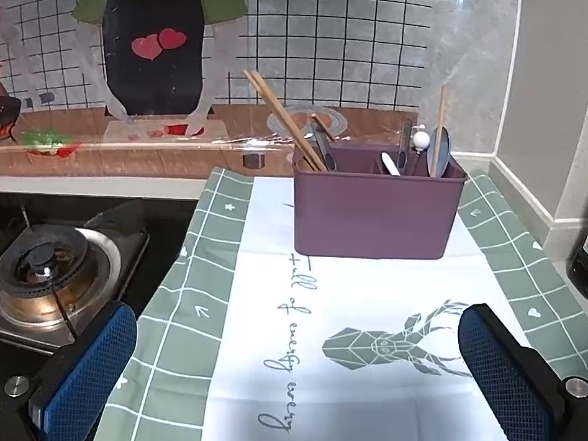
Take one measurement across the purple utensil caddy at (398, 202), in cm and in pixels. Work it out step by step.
Actual size ≈ 17.8 cm
Endpoints: (294, 197), (457, 206)
Apparent size = sqrt((457 - 294)^2 + (206 - 197)^2) = 163 px
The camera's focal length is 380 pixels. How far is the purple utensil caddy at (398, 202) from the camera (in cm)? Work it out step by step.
Depth = focal length * actual size / apparent size = 380 * 17.8 / 163 = 41.5 cm
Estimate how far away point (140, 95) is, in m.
0.54
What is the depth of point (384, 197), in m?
0.39
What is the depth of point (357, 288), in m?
0.39
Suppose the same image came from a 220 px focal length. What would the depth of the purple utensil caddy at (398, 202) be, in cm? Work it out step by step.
Depth = focal length * actual size / apparent size = 220 * 17.8 / 163 = 24.0 cm
